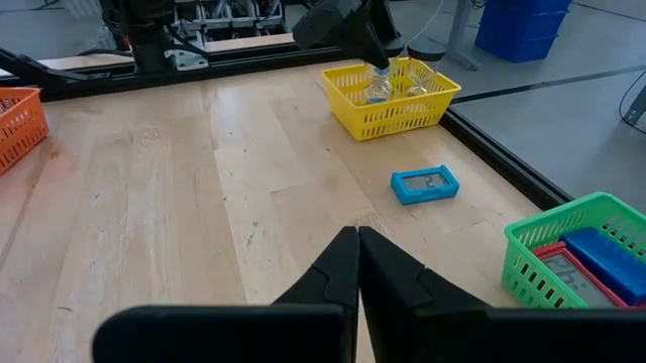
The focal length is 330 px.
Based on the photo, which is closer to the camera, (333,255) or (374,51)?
(333,255)

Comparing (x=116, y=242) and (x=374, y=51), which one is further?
(x=374, y=51)

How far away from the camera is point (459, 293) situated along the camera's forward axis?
0.207 ft

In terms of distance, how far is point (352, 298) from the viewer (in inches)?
2.41

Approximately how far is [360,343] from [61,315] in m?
0.226

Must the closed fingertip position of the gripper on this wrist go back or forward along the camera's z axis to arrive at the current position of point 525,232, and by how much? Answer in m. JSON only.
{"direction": "forward", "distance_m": 0.140}

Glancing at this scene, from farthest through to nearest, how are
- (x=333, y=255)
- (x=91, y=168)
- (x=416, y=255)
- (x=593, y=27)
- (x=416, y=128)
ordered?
(x=593, y=27), (x=416, y=128), (x=91, y=168), (x=416, y=255), (x=333, y=255)

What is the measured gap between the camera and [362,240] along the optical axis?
0.093 metres

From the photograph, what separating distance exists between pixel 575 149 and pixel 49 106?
224.3 cm

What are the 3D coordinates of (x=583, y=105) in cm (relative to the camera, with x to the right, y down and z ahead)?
(174.3, -51.8, 219.5)

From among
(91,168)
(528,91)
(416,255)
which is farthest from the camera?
(528,91)

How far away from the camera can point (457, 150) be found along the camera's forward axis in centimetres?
40.7

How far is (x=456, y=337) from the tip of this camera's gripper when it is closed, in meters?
0.068

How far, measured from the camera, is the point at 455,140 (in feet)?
1.392

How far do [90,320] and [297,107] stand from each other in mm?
350

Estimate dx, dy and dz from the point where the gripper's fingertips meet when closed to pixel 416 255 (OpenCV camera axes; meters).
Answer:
(0.070, 0.047, 0.182)

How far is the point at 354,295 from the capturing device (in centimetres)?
6.3

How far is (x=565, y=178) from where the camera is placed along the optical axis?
161.9 centimetres

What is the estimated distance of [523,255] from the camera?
9.11 inches

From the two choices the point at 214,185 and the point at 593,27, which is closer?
the point at 214,185

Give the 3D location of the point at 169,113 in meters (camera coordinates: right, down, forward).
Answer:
(-0.225, -0.099, 0.472)

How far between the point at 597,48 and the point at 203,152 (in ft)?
12.669

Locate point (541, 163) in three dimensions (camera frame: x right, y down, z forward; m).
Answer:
(1.132, -0.096, 1.709)

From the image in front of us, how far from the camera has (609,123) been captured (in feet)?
6.625

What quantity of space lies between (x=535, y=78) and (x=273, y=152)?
279.3 cm

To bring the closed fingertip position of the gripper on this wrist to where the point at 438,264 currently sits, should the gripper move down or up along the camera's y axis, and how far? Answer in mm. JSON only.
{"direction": "down", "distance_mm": 53}

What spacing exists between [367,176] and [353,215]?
62 millimetres
